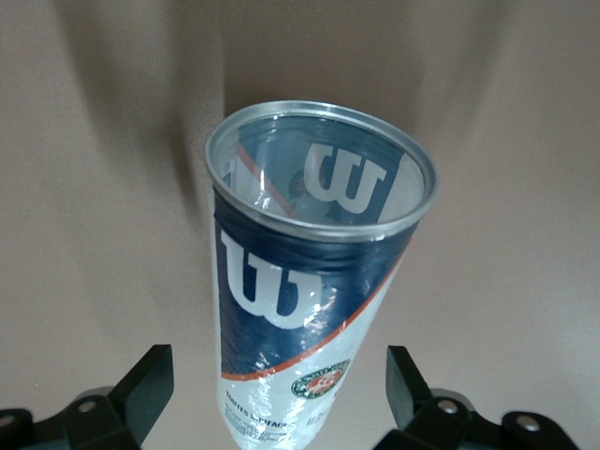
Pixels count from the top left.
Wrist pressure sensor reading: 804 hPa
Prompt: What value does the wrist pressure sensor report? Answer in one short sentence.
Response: The wrist pressure sensor reports 804 hPa.

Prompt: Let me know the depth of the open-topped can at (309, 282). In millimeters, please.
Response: around 103 mm

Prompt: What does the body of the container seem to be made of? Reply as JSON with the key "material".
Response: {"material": "clear plastic"}

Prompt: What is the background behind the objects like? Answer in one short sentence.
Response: It is a plain, smooth beige-grey surface with soft shadows on it.

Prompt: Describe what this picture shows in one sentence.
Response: An empty, open-topped Wilson-style tube with a blue, white and orange design sits between two black gripper fingers against a plain beige-grey background.

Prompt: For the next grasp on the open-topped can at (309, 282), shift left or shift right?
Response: right

